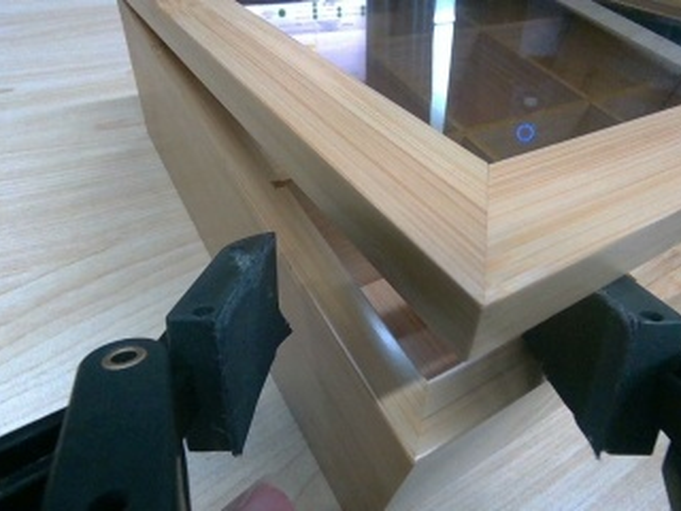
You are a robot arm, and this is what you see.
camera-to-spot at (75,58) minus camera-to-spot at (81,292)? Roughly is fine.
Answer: 12 centimetres.
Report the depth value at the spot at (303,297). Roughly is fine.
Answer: 10 centimetres.
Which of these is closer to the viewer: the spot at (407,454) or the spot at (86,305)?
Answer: The spot at (407,454).
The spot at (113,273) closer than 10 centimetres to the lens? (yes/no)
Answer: No.
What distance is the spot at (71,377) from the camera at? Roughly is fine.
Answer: 16 centimetres.
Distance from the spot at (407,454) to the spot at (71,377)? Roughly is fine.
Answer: 14 centimetres.
